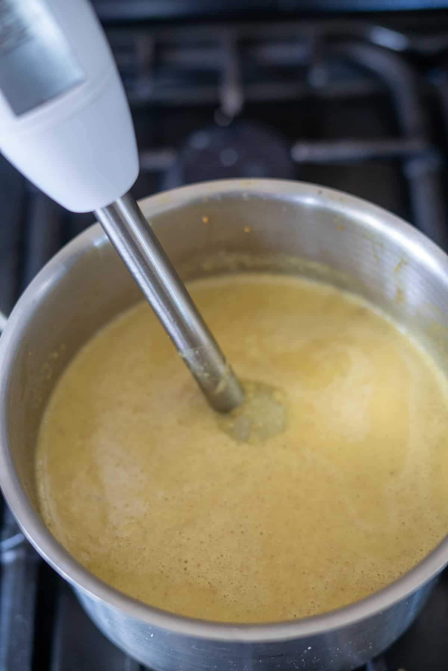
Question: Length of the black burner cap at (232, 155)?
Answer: approx. 7.6 cm

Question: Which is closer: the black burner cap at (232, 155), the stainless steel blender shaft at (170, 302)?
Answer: the stainless steel blender shaft

